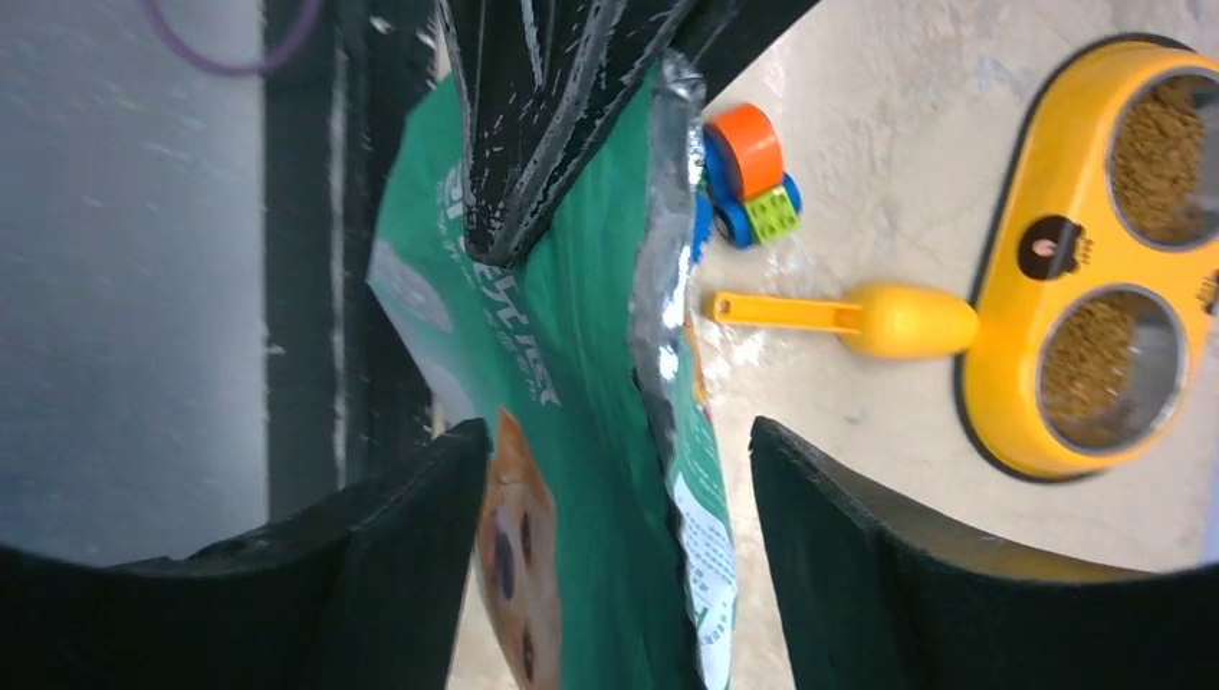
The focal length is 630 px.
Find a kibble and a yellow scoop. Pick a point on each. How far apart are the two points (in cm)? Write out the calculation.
Kibble: at (1162, 132), depth: about 49.9 cm
Yellow scoop: at (899, 322), depth: about 46.4 cm
Offset across the image: about 27.8 cm
Depth offset = 49.9 - 46.4 = 3.5 cm
Total distance = sqrt(offset across the image^2 + depth offset^2) = sqrt(27.8^2 + 3.5^2) = 28.0 cm
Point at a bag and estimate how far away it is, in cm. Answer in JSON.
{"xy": [548, 344], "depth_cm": 12.0}
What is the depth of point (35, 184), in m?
0.40
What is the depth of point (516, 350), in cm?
14.3
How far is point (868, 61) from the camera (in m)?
0.48
